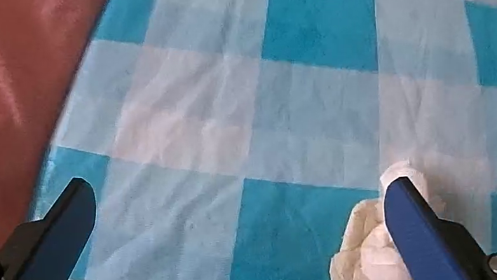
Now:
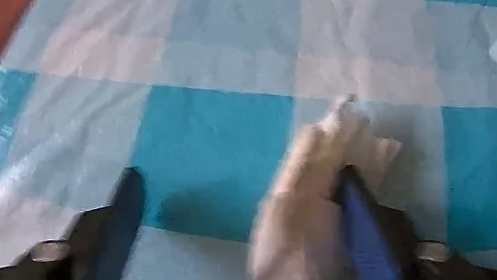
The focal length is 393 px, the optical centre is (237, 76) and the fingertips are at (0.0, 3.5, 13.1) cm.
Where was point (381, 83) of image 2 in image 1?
[446, 172]
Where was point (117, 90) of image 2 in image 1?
[207, 183]
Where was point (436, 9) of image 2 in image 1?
[489, 95]
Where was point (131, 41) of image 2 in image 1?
[213, 127]
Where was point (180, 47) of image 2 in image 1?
[268, 136]
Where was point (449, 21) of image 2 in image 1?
out of view
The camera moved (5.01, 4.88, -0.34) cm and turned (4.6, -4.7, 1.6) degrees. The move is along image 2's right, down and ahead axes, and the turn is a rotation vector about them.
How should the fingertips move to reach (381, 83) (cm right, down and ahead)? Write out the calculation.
In image 1: (446, 172)
Lens distortion: too large to triangulate
Depth ≈ 14.2 cm
Right of the camera ≈ 5.5 cm
Down from the camera ≈ 0.2 cm
Offset = (right, down, depth) − fingertips = (5.5, 0.2, 14.2) − (0.0, 3.5, 13.1) = (5.5, -3.3, 1.1) cm
Between the fingers? no
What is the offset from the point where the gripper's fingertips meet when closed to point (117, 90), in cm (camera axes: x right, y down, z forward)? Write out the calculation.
In image 1: (207, 183)
Lens distortion: small
With the camera's turn undone = (207, 183) rotated by (-4.6, 4.7, -1.6) degrees = (242, 218)
Shift in y = 218 − 90 = 128 px
Pixels from centre = 218 − 76 = 142 px
Depth = (focal length × move down − pixels from centre × move ahead) / shift = (393 × 4.88 − 142 × (-0.34)) / 128 = (1917.84 − (-48.28)) / 128 = 1966.12 / 128 = 15.4 cm
Right of the camera ≈ -4.9 cm
Down from the camera ≈ 0.6 cm
Offset = (right, down, depth) − fingertips = (-4.9, 0.6, 15.4) − (0.0, 3.5, 13.1) = (-4.9, -2.9, 2.3) cm
Between the fingers? no
